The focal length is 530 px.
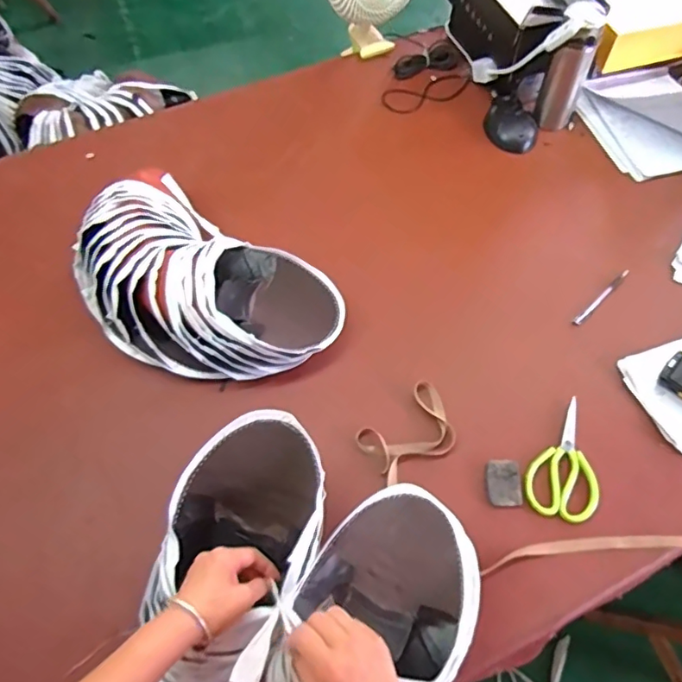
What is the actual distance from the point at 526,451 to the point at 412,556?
25.8cm

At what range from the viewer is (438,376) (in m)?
0.866

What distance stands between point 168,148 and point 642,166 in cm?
98.1

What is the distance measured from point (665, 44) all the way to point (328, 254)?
37.11 inches

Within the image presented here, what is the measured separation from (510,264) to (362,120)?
18.16 inches

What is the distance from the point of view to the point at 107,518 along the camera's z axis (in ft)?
2.541

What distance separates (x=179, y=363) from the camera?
85.6 cm

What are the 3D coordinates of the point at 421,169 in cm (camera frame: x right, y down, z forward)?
(16.9, -35.4, 110.5)

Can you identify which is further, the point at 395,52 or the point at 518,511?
the point at 395,52

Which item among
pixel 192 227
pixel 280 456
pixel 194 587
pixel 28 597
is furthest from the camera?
pixel 192 227

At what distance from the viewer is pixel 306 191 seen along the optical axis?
42.78 inches

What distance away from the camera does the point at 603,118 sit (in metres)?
1.152

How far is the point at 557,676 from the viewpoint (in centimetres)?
122.5

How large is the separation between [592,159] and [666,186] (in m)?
0.158

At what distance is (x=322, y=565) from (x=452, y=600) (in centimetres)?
16.1

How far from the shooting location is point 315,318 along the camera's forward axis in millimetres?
868

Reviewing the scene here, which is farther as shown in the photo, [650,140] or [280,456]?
[650,140]

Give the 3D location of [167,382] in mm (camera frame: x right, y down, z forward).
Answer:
(-281, 68, 888)

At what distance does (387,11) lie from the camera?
1.199 metres

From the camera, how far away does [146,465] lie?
80.8cm

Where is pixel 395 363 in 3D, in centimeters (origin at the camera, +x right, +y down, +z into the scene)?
(9.3, 3.7, 88.4)

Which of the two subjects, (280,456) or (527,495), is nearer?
(280,456)

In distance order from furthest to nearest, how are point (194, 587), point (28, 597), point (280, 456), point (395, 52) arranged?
point (395, 52), point (28, 597), point (280, 456), point (194, 587)
